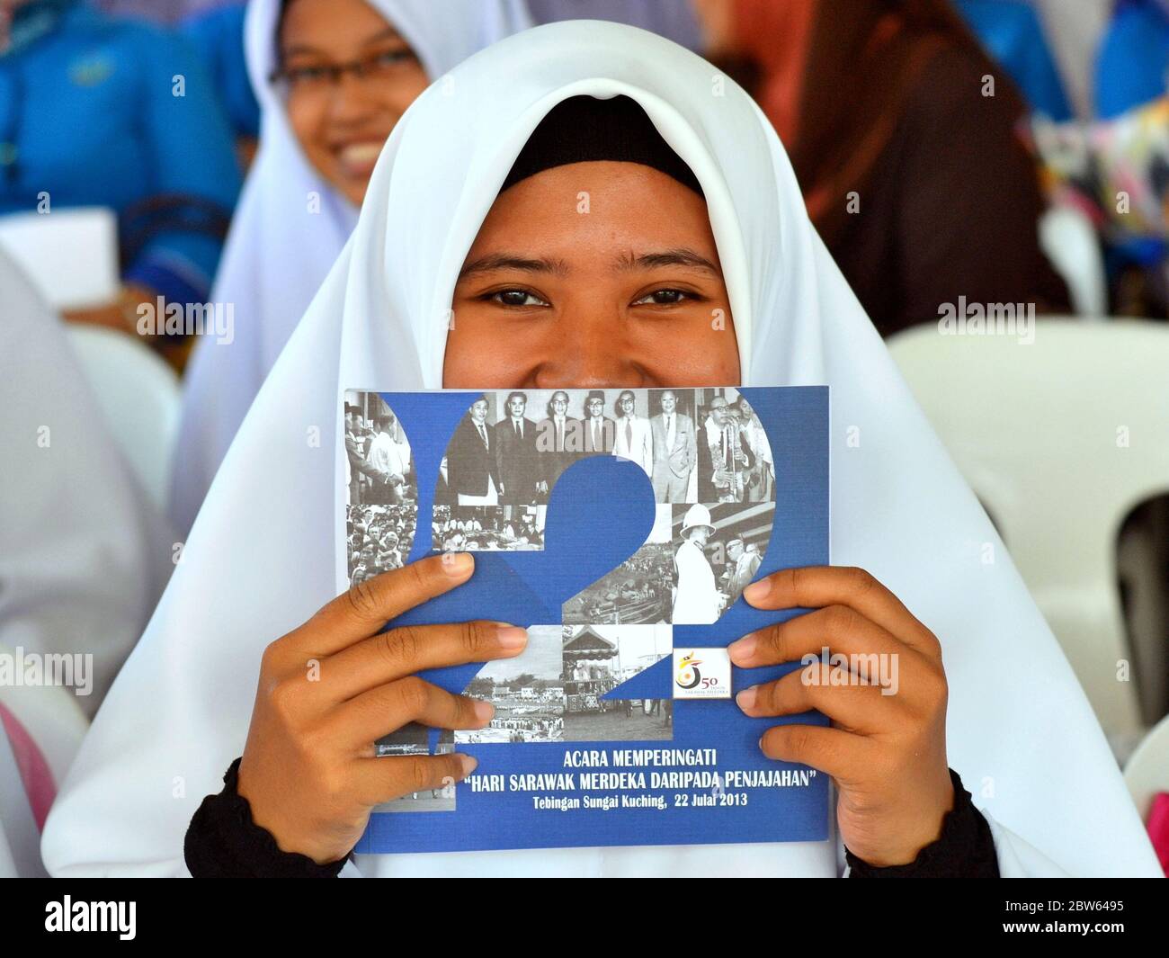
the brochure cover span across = 20.8 cm
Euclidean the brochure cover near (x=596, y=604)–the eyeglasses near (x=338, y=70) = 76.5 cm
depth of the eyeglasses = 149.4 cm
